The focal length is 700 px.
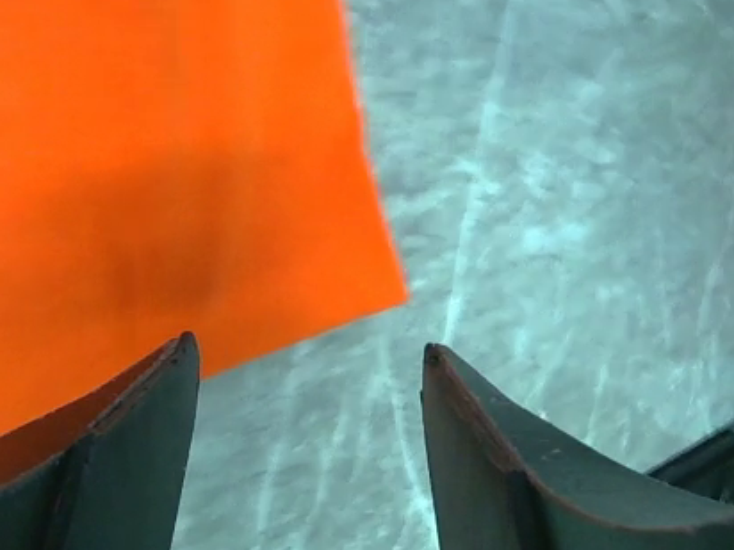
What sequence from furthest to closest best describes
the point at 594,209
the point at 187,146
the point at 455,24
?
the point at 594,209, the point at 455,24, the point at 187,146

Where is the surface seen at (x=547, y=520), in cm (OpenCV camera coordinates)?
(1.7, 2.4, 6.8)

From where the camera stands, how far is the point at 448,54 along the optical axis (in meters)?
0.324

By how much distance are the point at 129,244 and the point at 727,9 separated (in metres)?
0.397

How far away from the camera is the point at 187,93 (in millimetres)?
246

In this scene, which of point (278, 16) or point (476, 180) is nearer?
point (278, 16)

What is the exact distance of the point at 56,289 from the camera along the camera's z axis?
0.756 ft

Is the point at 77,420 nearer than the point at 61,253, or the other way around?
the point at 77,420

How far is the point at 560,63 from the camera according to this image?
36.4 cm

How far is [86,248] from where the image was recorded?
0.232 meters

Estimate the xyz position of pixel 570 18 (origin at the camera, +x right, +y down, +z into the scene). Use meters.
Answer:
(0.106, -0.133, 0.365)

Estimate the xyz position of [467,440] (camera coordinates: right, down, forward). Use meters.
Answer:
(0.014, 0.024, 0.102)

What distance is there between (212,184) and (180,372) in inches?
5.46

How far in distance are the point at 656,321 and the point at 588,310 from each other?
66 mm

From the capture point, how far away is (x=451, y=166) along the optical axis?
13.13 inches

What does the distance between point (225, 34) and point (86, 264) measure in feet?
0.323

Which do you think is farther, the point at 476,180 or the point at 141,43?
the point at 476,180

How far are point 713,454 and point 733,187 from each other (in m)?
0.187

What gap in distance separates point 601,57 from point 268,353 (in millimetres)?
243

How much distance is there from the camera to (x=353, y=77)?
0.971ft

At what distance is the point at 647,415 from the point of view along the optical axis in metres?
0.450

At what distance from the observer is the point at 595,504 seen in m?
0.070

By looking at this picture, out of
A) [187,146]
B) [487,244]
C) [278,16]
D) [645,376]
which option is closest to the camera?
[187,146]
